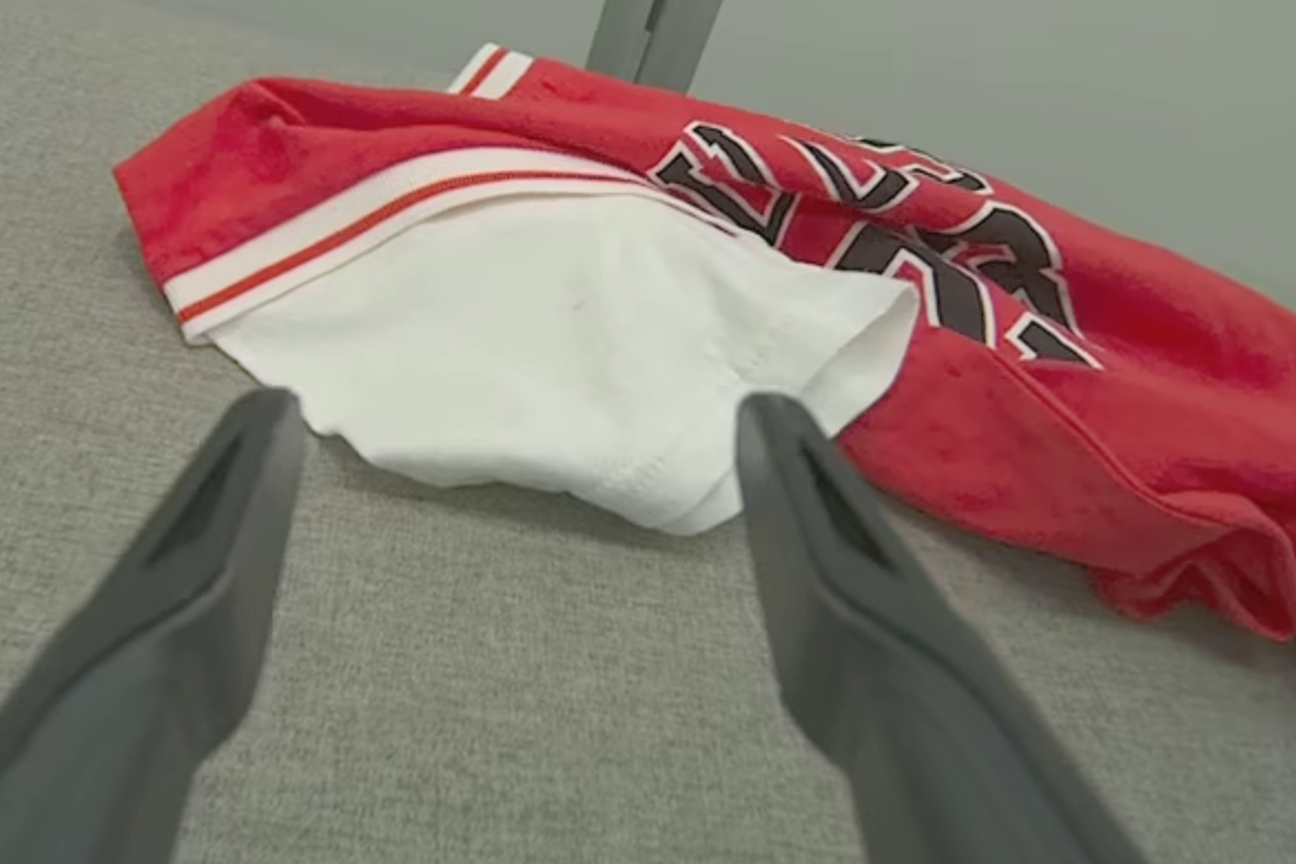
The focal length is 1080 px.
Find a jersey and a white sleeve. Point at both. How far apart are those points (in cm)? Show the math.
Jersey: pixel (1062, 428), depth ≈ 24.3 cm
White sleeve: pixel (574, 348), depth ≈ 24.4 cm
Difference in the image plane ≈ 11.2 cm
Depth difference = 24.4 - 24.3 = 0.1 cm
Straight-line distance = √(difference in the image plane² + depth difference²) = √(11.2² + 0.1²) = 11.2 cm
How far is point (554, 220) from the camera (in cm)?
26.1
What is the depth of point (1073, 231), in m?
0.330
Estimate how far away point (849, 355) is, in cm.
24.6
